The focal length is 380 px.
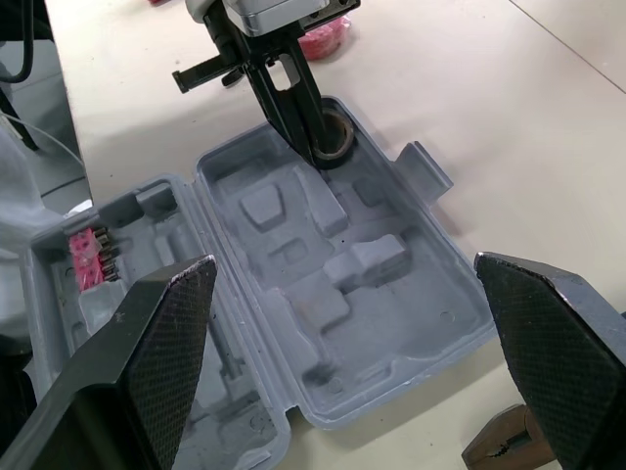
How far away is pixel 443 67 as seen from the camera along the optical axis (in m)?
0.308

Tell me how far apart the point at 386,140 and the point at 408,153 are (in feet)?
0.146

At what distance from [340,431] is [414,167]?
15.8cm

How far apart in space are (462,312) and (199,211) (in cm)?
17.5

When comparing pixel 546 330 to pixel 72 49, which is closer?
pixel 546 330

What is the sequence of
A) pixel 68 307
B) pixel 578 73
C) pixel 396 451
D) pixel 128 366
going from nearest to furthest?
pixel 128 366 → pixel 396 451 → pixel 68 307 → pixel 578 73

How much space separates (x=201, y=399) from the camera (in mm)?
204

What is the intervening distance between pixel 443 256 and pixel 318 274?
0.249 ft

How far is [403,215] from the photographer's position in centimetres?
24.4

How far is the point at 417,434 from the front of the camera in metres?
0.195

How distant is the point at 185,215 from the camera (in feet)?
0.824

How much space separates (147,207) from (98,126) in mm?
119

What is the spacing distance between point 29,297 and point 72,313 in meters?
0.027

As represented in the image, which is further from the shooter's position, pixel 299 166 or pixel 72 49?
pixel 72 49

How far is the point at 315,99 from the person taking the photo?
0.242 meters

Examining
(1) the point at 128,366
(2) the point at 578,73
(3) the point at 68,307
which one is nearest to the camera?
(1) the point at 128,366

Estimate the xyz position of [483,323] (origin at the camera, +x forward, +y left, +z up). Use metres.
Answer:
(0.205, -0.092, -0.048)

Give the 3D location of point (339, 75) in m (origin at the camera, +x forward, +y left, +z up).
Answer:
(0.316, -0.022, 0.132)

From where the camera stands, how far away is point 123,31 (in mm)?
381

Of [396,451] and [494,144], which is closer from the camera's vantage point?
[396,451]

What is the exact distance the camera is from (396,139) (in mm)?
281

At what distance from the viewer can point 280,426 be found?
0.188 metres

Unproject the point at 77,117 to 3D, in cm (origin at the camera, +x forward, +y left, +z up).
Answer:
(33.8, 21.0, 10.5)
